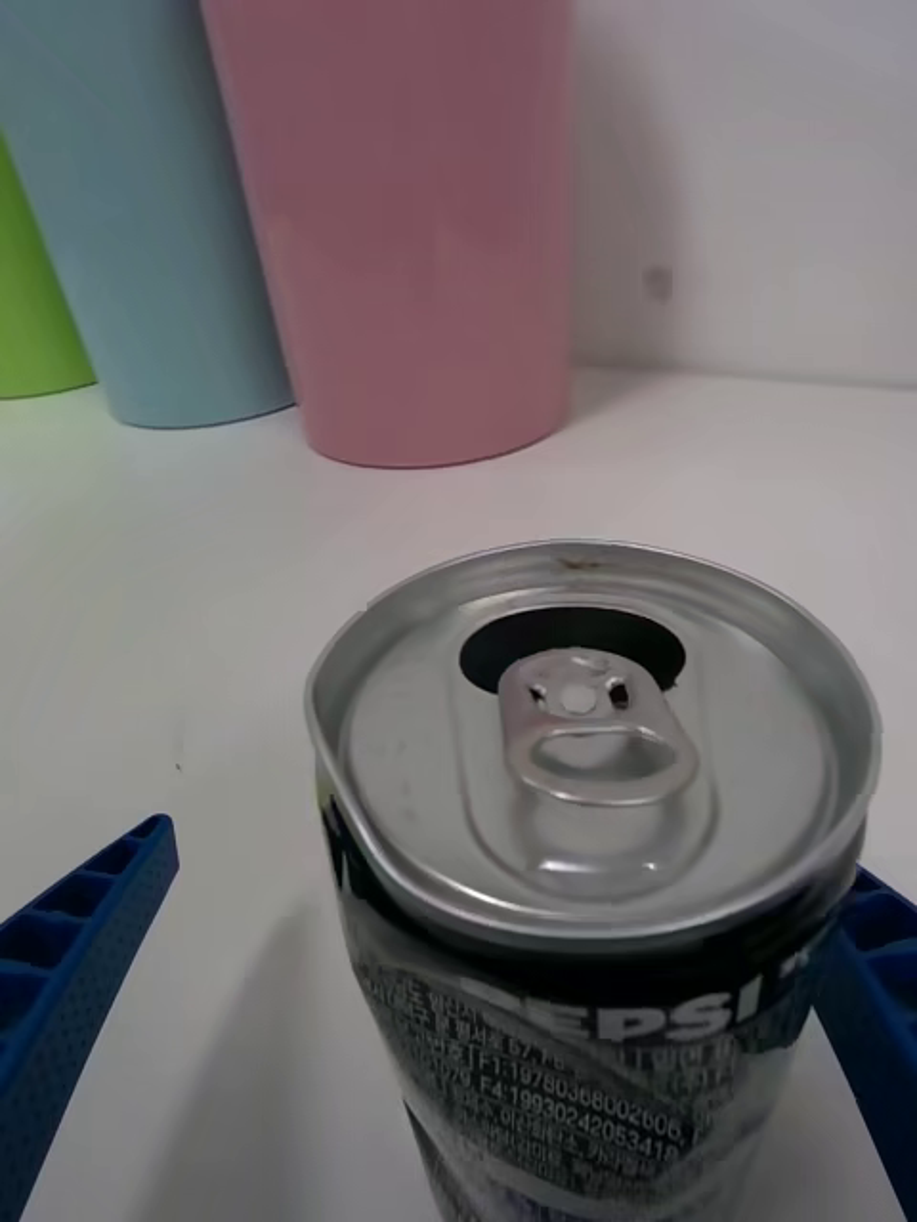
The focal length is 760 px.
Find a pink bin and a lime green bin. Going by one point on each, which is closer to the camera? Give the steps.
Pink bin: at (411, 214), depth ~ 29.9 cm
Lime green bin: at (39, 340), depth ~ 49.8 cm
Comparison: 29.9 < 49.8
Closer to the camera: pink bin
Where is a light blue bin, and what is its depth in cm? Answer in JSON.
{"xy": [123, 142], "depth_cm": 35.0}
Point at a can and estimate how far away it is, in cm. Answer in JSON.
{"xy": [591, 881], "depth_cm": 5.8}
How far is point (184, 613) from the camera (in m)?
0.28
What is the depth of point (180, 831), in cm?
19.2
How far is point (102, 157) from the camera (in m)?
0.35
